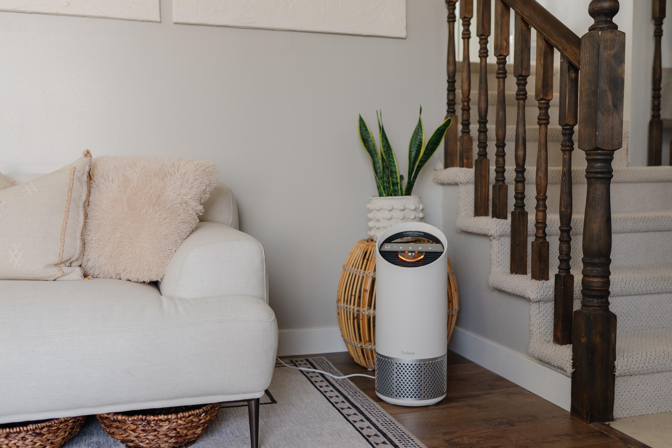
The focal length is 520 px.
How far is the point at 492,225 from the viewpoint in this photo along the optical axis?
1986 mm

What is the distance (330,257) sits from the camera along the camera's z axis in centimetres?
239

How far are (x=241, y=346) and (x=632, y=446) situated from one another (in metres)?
1.07

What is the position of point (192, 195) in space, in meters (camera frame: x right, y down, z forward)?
(-0.45, -0.09, 1.65)

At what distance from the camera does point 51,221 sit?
4.96 feet

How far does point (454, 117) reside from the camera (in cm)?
243

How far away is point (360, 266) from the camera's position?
2.03 m

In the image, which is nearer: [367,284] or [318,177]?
[367,284]

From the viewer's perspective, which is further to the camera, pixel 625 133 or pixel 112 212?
pixel 625 133

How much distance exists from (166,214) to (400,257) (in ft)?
2.50

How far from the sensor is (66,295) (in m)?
1.27

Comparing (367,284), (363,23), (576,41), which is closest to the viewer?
(576,41)

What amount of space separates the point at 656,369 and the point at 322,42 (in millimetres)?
1783

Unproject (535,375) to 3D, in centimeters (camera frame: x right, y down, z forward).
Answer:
(68, 52, 179)

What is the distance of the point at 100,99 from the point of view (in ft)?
6.92

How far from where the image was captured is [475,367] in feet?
6.91

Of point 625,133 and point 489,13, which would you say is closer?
point 489,13

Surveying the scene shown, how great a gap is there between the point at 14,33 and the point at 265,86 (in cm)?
98

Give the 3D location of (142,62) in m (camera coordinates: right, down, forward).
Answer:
(-0.79, -0.66, 2.13)

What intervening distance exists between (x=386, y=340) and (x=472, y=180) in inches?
34.7

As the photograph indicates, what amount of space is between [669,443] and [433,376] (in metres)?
0.66

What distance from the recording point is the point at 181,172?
169 centimetres

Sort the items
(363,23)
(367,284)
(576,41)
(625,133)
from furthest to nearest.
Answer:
(625,133) > (363,23) > (367,284) > (576,41)
